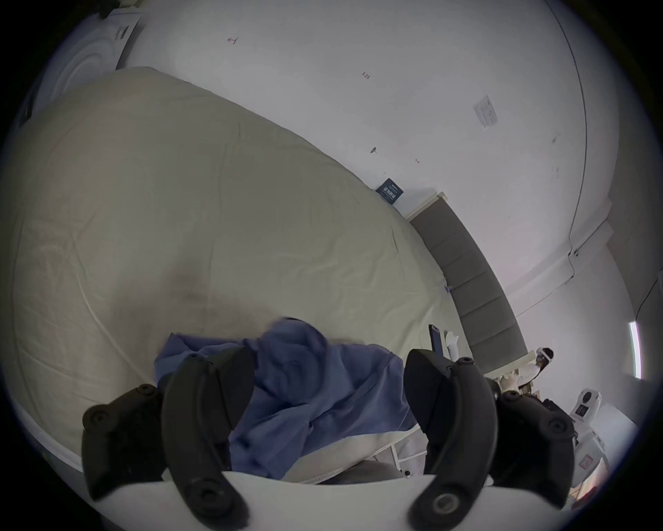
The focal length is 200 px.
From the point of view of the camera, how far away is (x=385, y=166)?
1083 mm

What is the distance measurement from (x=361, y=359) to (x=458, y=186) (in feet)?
5.057

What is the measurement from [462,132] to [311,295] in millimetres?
1374

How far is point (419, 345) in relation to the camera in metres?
0.510

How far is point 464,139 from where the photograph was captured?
3.015 ft

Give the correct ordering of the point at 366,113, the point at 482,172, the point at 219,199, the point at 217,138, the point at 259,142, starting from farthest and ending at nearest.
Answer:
the point at 482,172, the point at 366,113, the point at 259,142, the point at 217,138, the point at 219,199

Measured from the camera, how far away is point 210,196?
11.23 inches

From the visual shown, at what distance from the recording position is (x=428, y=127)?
2.857 feet

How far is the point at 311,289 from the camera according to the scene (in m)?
0.345

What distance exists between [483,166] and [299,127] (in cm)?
135.2

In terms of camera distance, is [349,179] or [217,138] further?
[349,179]

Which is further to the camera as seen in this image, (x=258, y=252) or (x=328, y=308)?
(x=328, y=308)

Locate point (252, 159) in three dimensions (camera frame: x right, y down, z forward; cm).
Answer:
(-20.4, -27.4, 42.9)

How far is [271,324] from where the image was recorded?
255 millimetres

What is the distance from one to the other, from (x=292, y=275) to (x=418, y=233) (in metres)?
1.145

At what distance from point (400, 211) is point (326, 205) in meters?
1.011

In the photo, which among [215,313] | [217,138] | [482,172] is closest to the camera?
[215,313]

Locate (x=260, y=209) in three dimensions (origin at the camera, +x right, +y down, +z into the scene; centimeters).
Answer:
(-14.0, -11.0, 35.5)

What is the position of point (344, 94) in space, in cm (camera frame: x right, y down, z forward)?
(5.9, -84.0, 71.6)

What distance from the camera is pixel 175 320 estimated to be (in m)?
0.168

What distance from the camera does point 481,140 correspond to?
2.972ft

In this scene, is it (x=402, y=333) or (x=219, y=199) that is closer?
(x=219, y=199)

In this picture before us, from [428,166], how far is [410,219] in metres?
0.417
